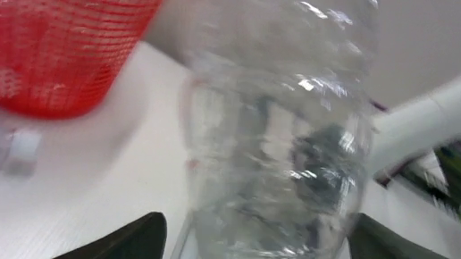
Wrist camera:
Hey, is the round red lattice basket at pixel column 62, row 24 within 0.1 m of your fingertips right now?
No.
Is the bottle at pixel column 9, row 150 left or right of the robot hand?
Left.
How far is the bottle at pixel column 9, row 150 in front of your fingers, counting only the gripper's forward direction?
0.148 m.
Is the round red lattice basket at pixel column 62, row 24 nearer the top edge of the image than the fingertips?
Yes.
